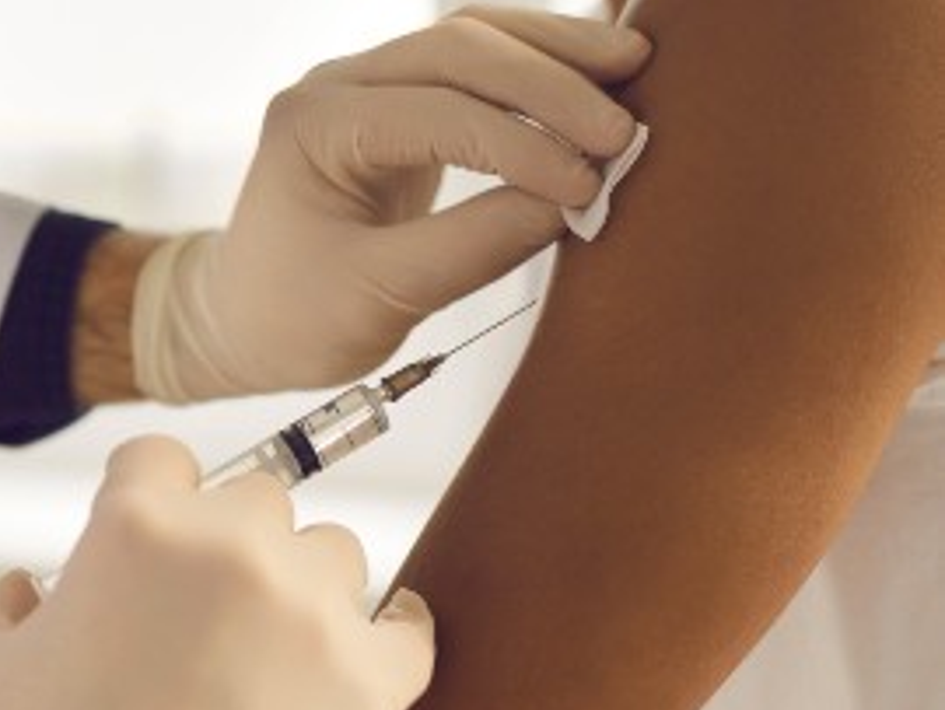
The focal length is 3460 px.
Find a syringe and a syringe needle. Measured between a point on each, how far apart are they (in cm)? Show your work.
Syringe: pixel (327, 428), depth ≈ 82.1 cm
Syringe needle: pixel (435, 361), depth ≈ 84.1 cm
Gap in the image plane ≈ 3.1 cm
Depth gap = 84.1 - 82.1 = 2.0 cm
Total distance = sqrt(gap in the image plane^2 + depth gap^2) = sqrt(3.1^2 + 2.0^2) = 3.7 cm
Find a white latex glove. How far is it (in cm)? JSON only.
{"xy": [376, 197], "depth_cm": 96.7}
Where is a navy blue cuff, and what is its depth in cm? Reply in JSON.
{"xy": [36, 337], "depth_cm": 107.1}
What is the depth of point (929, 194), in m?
0.771
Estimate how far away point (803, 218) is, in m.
0.773
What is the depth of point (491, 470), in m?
0.800
